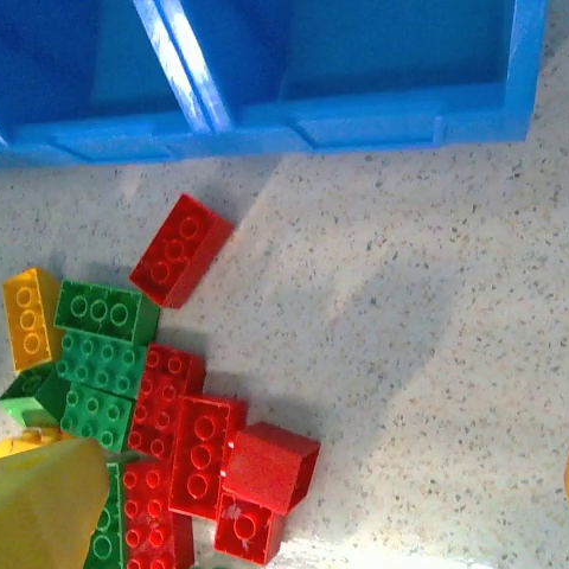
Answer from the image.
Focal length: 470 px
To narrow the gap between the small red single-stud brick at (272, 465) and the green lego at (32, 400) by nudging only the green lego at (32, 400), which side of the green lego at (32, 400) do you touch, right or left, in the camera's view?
left
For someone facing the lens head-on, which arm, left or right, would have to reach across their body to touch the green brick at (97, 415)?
left
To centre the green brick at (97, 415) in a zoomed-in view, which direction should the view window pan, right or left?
left
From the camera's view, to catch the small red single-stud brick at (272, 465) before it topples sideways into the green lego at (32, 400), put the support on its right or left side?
left
